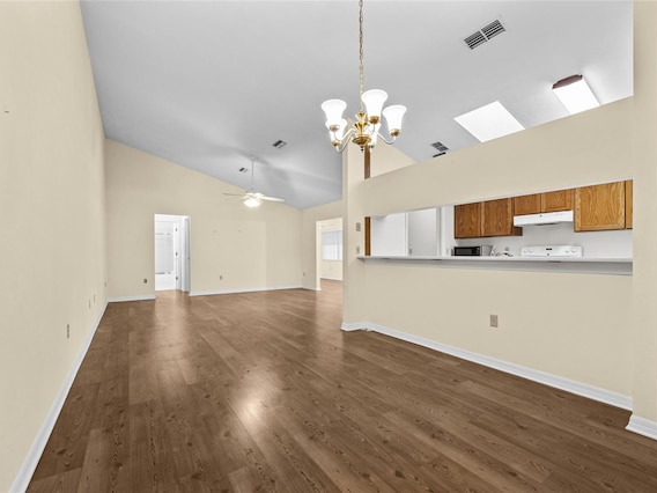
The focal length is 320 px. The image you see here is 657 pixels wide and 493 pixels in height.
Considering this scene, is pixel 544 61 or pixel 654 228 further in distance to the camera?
pixel 544 61

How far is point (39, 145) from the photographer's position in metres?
2.08

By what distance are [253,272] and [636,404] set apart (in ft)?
28.3

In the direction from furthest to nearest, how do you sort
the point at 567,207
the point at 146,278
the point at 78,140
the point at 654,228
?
the point at 146,278, the point at 567,207, the point at 78,140, the point at 654,228

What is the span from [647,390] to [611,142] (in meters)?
1.75

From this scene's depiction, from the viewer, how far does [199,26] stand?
3226 mm

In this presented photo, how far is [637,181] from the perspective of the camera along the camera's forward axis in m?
2.11

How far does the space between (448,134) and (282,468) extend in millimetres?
4466

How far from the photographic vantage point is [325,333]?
4.58 metres

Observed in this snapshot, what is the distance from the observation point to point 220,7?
2.94 meters

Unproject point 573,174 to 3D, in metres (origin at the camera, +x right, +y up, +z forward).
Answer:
(1.99, 0.59, 2.59)

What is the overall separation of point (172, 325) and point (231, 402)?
10.3ft

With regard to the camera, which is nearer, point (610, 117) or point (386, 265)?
point (610, 117)

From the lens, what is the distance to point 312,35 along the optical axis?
310 cm

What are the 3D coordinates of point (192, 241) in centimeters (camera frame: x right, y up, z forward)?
(-363, 13, 861)

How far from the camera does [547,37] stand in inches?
110

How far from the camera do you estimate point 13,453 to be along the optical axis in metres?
1.51

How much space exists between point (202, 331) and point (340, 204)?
5089 millimetres

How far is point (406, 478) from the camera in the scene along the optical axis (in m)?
1.66

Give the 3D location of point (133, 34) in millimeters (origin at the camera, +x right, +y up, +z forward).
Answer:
(-2148, 2339, 3557)

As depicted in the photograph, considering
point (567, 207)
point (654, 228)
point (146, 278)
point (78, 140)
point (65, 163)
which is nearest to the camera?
point (654, 228)

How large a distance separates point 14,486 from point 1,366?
1.92 ft

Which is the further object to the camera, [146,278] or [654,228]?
[146,278]
